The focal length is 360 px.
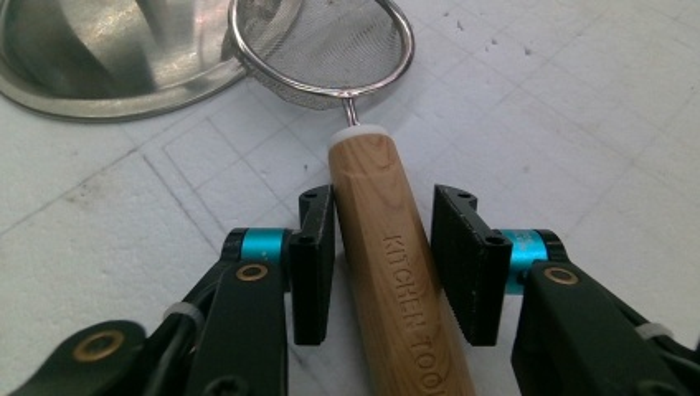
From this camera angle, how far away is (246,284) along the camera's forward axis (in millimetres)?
64

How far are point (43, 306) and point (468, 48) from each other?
18.0cm

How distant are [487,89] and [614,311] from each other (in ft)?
0.346

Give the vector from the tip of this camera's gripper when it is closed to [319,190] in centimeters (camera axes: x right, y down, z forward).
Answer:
(-1.8, -1.0, -1.6)

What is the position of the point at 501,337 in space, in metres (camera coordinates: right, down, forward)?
(0.043, 0.040, 0.101)

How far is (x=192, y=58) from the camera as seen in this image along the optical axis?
149mm

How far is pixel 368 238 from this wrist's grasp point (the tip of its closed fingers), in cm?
2.8

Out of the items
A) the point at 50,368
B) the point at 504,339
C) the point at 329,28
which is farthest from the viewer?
the point at 329,28

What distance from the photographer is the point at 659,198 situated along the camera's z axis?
0.120 metres

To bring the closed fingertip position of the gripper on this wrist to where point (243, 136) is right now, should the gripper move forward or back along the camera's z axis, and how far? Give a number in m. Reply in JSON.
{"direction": "forward", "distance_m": 0.022}

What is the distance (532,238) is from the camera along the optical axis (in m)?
0.078

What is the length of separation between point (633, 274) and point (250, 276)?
114 mm

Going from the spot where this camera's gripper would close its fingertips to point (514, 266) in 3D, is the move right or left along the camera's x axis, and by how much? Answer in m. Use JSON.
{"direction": "right", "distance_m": 0.025}

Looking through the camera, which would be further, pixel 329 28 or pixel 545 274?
pixel 329 28

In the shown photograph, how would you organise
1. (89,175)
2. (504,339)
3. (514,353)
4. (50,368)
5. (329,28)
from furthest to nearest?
(329,28) > (89,175) > (504,339) > (514,353) > (50,368)

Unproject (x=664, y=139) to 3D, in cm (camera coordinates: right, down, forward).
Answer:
(11.5, -2.2, 13.0)

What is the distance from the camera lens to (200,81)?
14.5cm

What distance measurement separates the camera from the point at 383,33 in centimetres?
15.7

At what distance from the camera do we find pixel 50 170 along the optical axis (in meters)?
0.132

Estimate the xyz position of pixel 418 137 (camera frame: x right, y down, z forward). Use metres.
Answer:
(0.025, -0.022, 0.133)

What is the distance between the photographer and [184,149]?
134mm

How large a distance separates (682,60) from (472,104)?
91mm

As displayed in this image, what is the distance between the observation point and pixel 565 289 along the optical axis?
0.062m

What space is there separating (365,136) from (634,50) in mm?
133

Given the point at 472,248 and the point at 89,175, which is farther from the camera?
the point at 89,175

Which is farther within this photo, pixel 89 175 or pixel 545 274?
pixel 89 175

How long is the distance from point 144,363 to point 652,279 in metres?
0.135
